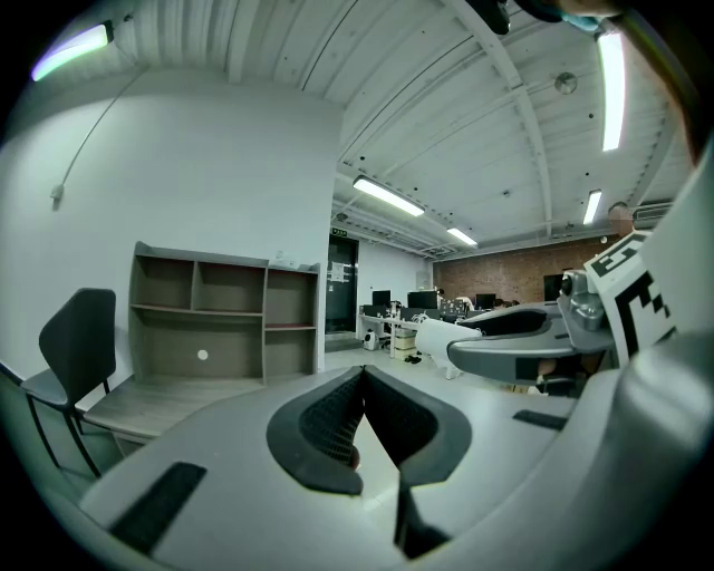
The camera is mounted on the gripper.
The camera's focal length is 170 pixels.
[request] In this picture, how far from the camera is pixel (423, 278)?
[reply] 16.9 ft
[request] How far is pixel (426, 201) from where the picture was taken?
[reply] 8.8 ft
[request] Is pixel (300, 315) more than 2 ft from where the picture was taken? True or false?
[reply] true
[request] At what distance from the camera does pixel (422, 158) appear?
[reply] 5.7 ft
